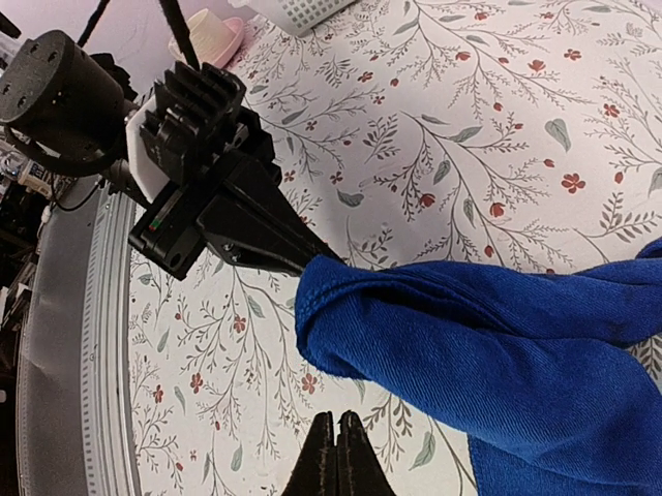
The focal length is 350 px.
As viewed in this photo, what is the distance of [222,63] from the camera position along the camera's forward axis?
0.512m

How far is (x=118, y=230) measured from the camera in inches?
19.11

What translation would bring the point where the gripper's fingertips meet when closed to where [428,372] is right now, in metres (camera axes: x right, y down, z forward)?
(0.039, 0.000, 0.043)

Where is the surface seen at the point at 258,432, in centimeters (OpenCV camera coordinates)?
(-5.8, 14.6, 24.4)

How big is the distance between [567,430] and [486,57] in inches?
12.17

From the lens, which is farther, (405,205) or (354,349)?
(405,205)

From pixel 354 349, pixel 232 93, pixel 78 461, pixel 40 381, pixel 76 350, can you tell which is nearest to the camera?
pixel 232 93

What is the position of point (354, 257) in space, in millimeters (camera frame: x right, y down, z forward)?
(16, 9, 266)

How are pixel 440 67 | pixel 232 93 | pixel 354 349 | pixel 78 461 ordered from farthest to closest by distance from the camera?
pixel 78 461 > pixel 440 67 > pixel 354 349 > pixel 232 93

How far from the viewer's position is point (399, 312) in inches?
6.05

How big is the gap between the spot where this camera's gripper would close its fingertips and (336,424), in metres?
0.144

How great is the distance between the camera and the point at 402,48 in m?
0.337

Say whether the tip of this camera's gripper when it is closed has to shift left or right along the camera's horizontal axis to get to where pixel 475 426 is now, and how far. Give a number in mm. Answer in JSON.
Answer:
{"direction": "right", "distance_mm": 61}

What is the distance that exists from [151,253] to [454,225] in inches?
7.59

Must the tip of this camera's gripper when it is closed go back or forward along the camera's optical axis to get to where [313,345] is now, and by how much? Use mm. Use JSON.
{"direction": "forward", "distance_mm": 60}

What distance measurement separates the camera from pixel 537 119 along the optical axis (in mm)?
233

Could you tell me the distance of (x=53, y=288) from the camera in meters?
0.575

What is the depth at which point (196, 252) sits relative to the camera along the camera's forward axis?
0.203 metres

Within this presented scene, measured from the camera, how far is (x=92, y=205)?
0.603 meters

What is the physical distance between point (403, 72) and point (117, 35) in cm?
65.5

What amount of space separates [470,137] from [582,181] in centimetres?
9.6

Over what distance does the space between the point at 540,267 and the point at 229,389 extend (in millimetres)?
256

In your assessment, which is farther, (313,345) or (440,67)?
(440,67)

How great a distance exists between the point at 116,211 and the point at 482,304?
56.8cm

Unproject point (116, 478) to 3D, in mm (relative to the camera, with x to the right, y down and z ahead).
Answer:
(-253, 273, 295)

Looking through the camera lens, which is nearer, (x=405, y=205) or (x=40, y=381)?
(x=405, y=205)

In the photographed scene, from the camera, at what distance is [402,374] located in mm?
137
